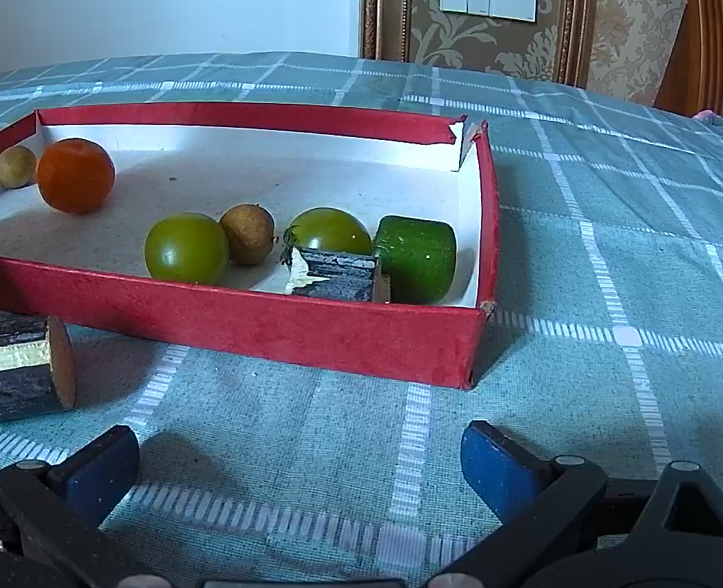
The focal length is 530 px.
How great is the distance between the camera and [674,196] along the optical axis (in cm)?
34.7

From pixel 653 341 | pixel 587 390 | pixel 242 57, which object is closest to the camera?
pixel 587 390

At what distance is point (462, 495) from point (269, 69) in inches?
20.32

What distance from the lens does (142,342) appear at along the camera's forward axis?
187 mm

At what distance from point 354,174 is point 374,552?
9.04 inches

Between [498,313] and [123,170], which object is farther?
[123,170]

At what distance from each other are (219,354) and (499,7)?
0.839m

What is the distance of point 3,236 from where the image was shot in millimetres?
244

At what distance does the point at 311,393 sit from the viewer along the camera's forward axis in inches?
6.95

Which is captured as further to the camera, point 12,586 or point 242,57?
point 242,57

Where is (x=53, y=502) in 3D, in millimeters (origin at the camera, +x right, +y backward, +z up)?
(-48, -69, -33)

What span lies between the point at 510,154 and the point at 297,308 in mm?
270

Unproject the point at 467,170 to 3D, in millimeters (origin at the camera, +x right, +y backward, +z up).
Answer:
(64, -305, 73)

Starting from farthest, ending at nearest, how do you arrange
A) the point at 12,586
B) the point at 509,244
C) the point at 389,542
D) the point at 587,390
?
1. the point at 509,244
2. the point at 587,390
3. the point at 389,542
4. the point at 12,586

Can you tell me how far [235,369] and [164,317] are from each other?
3.1 centimetres

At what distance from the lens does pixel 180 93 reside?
1.561 feet

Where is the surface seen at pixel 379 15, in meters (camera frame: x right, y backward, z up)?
(0.039, -0.772, 0.446)

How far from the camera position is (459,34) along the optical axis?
2.659 ft

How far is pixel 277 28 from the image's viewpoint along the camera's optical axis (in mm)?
842

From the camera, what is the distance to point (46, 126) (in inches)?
13.24

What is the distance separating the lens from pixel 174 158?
1.065ft

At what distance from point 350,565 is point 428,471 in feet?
0.130
